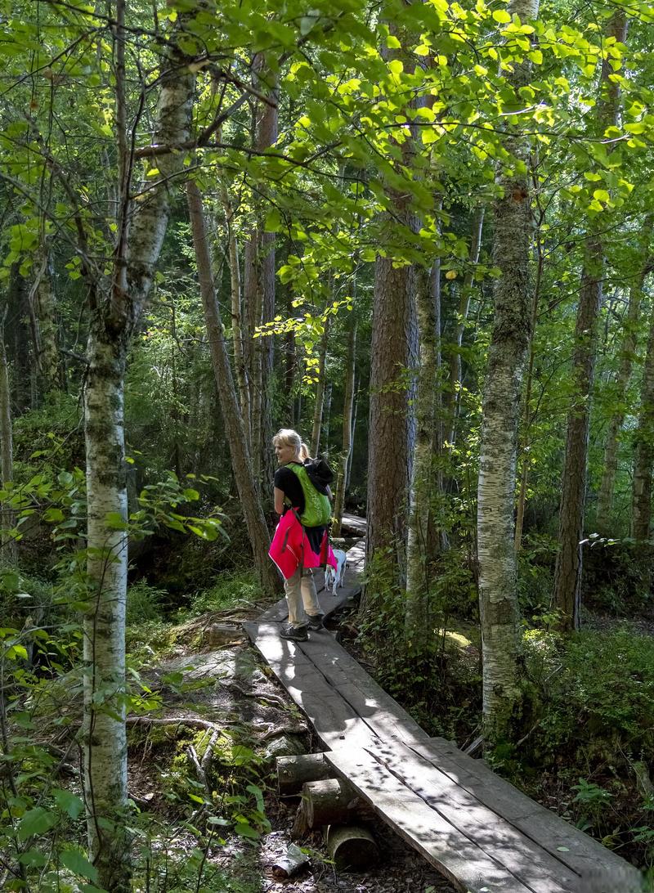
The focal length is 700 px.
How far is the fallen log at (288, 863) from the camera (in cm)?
457.4
